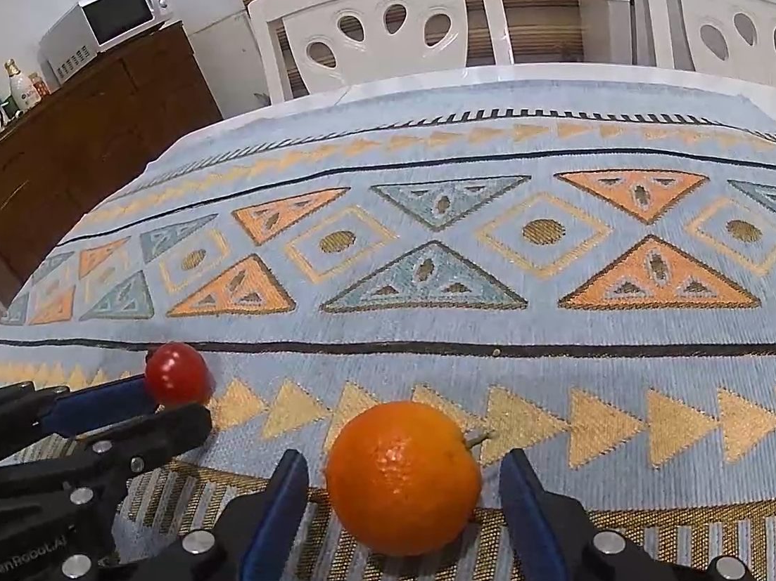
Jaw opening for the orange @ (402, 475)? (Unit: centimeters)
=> Looks like 3.9 cm.
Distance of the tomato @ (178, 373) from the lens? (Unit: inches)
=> The camera is 6.2 in from the tomato @ (178, 373).
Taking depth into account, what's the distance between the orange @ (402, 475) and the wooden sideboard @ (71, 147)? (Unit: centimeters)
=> Around 144.8 cm.
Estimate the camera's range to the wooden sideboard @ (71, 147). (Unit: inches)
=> Maybe 36.1 in.
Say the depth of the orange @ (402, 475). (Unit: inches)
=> It's about 3.8 in away.
